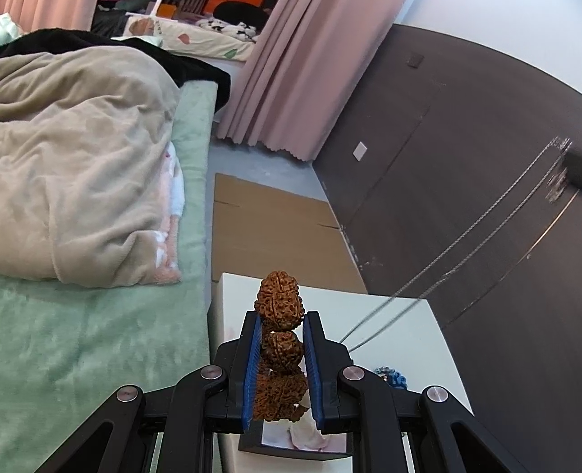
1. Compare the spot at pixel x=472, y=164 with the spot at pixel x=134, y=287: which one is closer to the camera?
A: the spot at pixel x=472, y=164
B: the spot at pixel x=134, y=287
B
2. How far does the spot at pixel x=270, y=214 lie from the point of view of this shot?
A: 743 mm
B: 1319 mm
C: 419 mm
B
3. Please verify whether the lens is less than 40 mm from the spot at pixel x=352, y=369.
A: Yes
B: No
B
